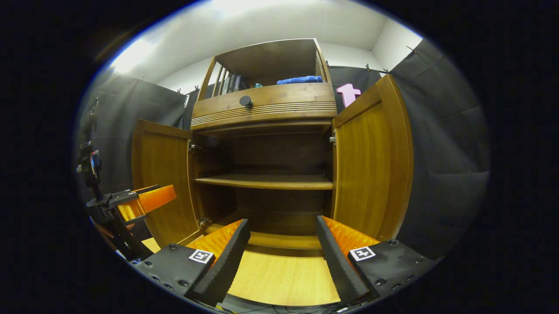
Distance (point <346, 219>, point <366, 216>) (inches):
4.5
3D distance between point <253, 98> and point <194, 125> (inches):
11.4
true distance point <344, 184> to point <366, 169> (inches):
5.0
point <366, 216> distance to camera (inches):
7.9
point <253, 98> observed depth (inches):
18.1
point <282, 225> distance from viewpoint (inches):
27.8
